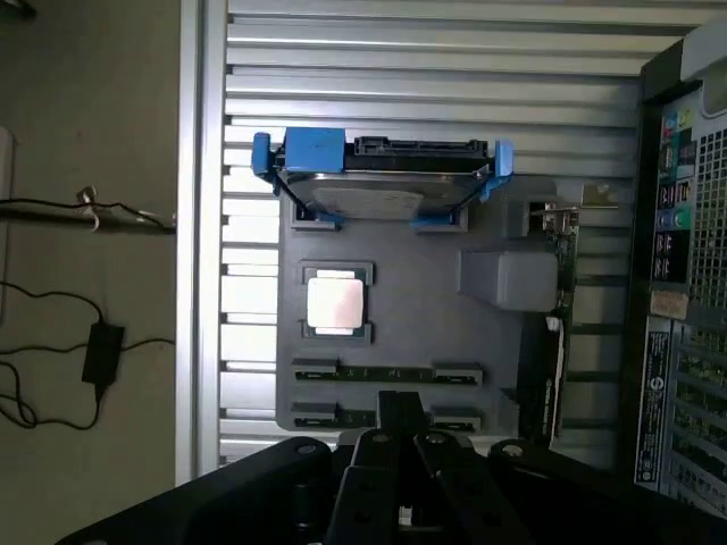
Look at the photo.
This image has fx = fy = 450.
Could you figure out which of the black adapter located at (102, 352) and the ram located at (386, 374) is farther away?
The farther one is the black adapter.
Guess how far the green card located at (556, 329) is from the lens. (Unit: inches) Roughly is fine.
About 11 inches.
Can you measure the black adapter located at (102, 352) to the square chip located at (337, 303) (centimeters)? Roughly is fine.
113 centimeters
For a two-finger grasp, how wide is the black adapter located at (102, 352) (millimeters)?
Probably around 92 millimeters.
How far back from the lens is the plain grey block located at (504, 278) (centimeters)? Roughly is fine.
About 21 centimeters from the camera.
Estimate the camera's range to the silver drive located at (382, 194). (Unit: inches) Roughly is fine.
Around 9 inches.
